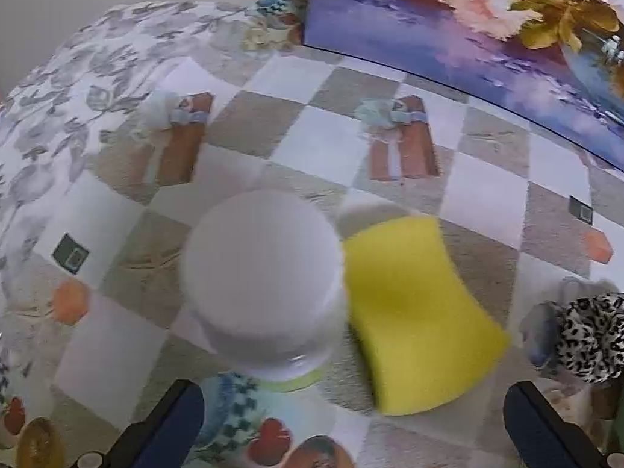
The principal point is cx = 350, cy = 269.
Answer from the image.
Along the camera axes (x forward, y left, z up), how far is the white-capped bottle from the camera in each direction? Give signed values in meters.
(0.103, 0.025, -0.001)

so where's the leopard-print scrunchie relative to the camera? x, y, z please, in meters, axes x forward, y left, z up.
(0.180, -0.152, -0.034)

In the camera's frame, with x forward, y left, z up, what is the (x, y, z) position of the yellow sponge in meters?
(0.179, -0.031, -0.016)

